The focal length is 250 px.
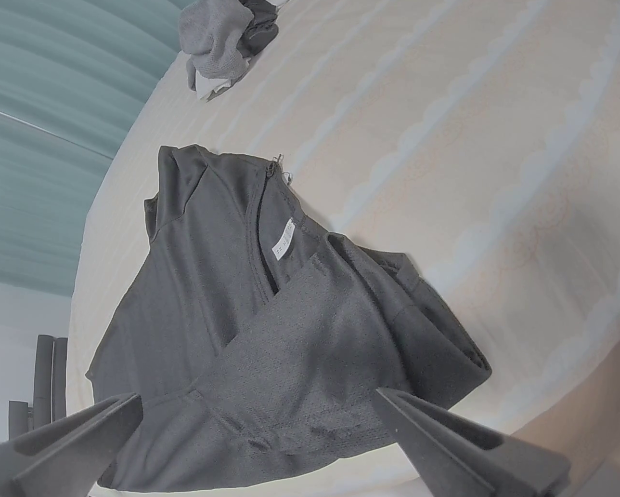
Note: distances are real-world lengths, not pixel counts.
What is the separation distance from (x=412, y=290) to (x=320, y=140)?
0.15 m

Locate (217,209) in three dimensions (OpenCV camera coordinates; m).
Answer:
(-0.098, -0.044, 0.256)

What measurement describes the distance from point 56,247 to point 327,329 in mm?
2392

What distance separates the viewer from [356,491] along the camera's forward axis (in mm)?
119

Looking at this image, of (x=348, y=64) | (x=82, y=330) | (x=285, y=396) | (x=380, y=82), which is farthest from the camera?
(x=82, y=330)

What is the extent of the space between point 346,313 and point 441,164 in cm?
10.9

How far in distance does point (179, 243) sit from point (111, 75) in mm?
1485

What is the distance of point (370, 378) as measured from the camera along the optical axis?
117 millimetres

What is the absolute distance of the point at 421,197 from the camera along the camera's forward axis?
0.498 feet

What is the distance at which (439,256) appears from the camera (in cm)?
13.6

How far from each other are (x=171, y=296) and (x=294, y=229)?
0.617 ft

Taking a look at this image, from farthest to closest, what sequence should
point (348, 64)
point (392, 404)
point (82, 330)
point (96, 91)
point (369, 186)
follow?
1. point (96, 91)
2. point (82, 330)
3. point (348, 64)
4. point (369, 186)
5. point (392, 404)

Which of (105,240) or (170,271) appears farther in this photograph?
(105,240)

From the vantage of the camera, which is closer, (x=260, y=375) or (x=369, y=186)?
(x=260, y=375)

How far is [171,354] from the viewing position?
0.768ft

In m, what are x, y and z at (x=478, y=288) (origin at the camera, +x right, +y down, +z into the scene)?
(0.088, 0.019, 0.121)

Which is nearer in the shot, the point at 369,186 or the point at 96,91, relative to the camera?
the point at 369,186

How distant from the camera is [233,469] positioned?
0.14 metres

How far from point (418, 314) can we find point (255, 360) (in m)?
0.10

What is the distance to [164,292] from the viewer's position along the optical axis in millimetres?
276

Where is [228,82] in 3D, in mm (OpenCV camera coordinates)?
(-117, -271, 349)

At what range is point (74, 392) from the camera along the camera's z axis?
48.2cm

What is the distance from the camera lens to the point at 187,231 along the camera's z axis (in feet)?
0.90
